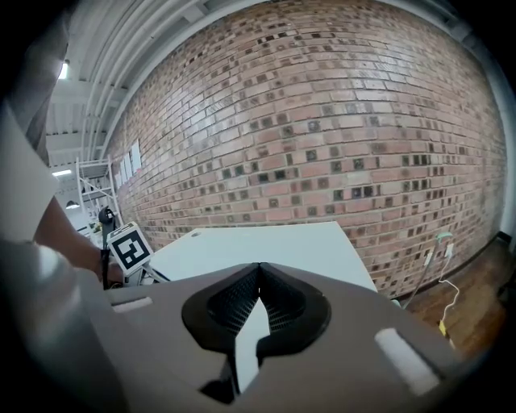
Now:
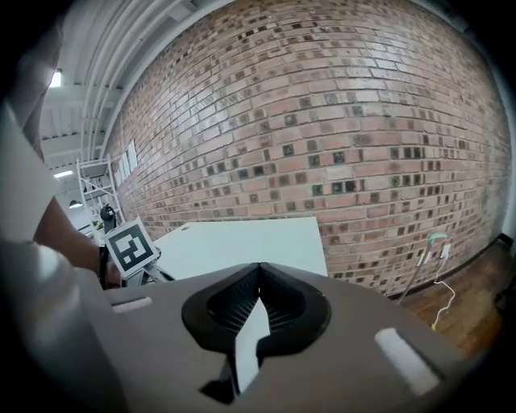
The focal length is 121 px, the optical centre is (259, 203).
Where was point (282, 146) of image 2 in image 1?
[305, 151]
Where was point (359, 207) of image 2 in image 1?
[376, 211]
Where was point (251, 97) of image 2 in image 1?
[274, 100]
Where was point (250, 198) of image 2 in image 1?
[269, 203]
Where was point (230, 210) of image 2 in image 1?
[247, 216]
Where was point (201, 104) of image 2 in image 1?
[218, 104]
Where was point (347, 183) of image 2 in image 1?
[365, 188]
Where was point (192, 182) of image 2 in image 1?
[204, 185]
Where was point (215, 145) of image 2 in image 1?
[233, 147]
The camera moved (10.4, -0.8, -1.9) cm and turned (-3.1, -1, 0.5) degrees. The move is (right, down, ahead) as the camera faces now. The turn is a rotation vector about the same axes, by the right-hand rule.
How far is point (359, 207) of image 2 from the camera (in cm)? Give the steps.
Same point in image 1: (376, 211)
Lens distortion: too large to triangulate
Depth ≈ 43.0 cm
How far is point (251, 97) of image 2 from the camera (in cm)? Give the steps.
Same point in image 1: (274, 100)
Lens distortion: too large to triangulate
Depth ≈ 43.8 cm
